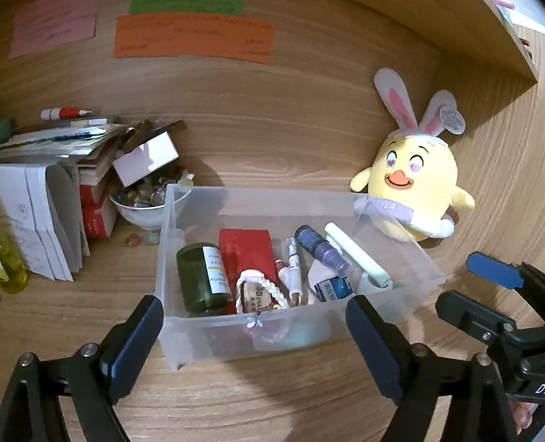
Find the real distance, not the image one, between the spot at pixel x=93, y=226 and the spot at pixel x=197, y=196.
about 12.9 centimeters
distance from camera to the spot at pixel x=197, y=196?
about 25.3 centimeters
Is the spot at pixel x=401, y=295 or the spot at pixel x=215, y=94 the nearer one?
the spot at pixel x=401, y=295
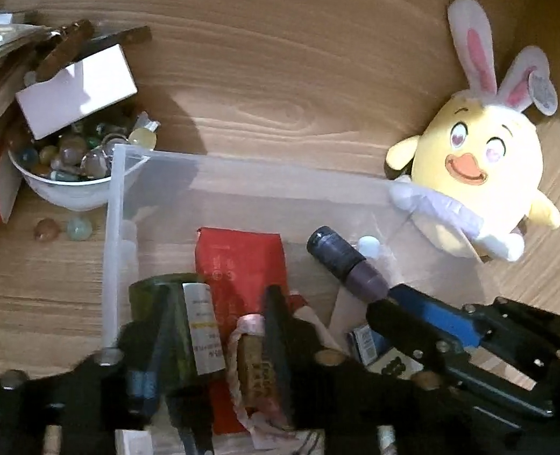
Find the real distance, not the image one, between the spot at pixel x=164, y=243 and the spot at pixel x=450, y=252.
about 22.9 centimeters
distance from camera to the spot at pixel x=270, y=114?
about 30.2 centimeters
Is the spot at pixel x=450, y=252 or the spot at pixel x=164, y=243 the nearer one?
the spot at pixel x=164, y=243
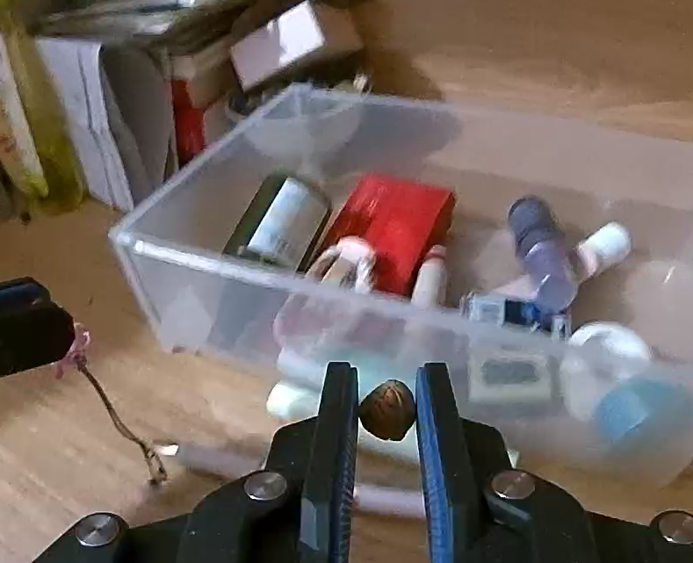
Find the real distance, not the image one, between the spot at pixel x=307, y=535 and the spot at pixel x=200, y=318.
about 18.2 centimeters
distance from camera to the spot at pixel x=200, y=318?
about 24.0 centimeters
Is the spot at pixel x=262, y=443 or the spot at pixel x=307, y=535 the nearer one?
the spot at pixel x=307, y=535
